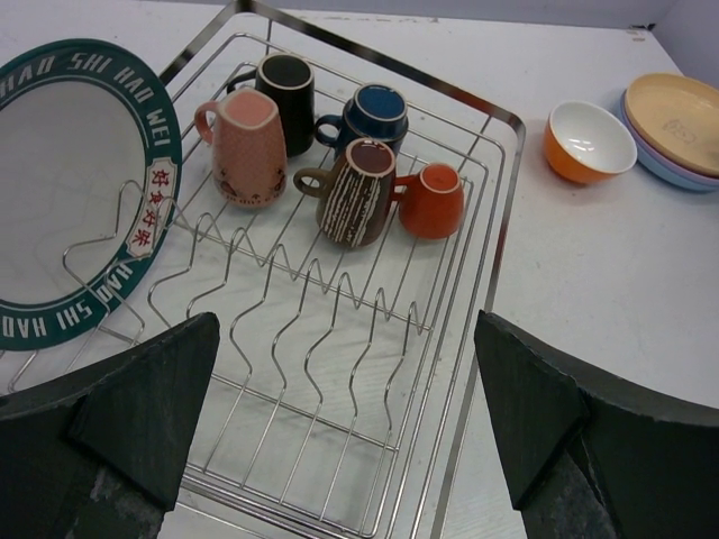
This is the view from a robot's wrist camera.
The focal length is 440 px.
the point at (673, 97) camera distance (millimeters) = 650
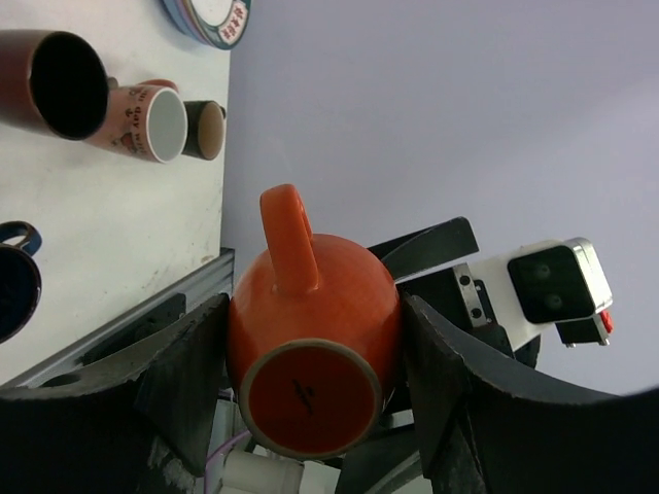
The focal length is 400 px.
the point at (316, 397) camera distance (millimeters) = 108
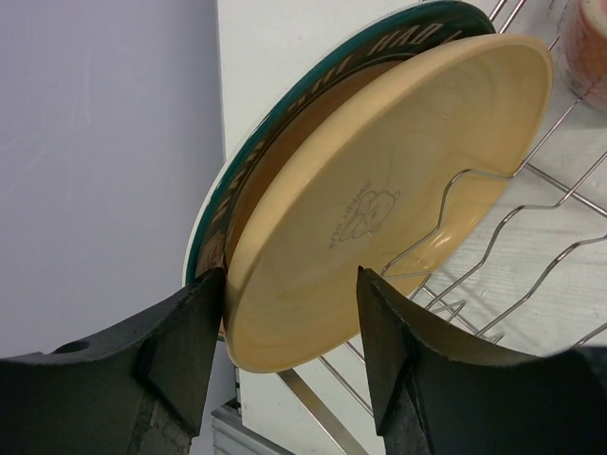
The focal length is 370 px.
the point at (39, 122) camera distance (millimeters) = 299
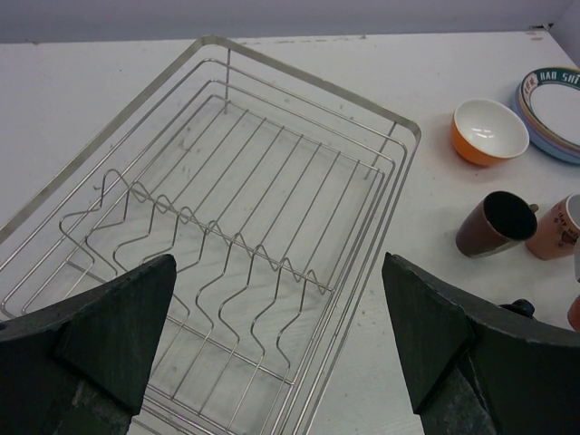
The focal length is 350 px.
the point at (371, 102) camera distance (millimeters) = 435
